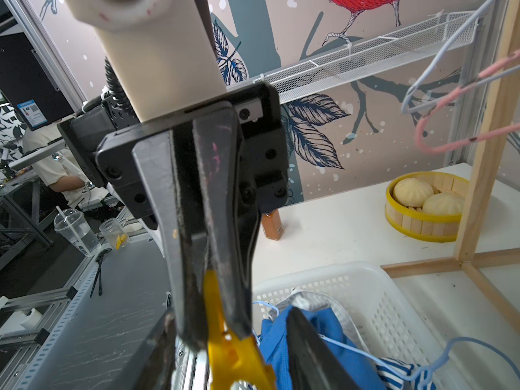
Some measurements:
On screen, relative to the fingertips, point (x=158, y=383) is lower.
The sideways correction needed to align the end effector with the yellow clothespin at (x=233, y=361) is 0.001 meters to the right.
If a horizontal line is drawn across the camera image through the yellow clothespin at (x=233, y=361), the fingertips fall above it.
